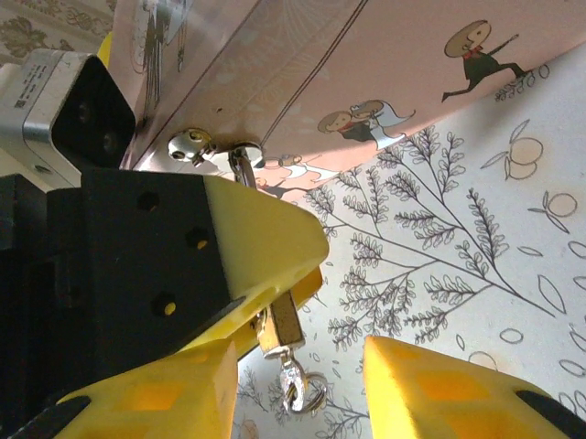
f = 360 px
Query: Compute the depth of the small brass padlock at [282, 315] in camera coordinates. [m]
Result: 0.104 m
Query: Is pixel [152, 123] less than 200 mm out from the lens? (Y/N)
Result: Y
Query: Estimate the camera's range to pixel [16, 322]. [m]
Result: 0.083 m
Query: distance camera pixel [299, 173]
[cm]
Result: 16.4 cm
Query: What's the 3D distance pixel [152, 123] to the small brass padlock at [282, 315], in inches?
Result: 3.3 in
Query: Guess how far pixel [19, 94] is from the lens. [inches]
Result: 4.6 in
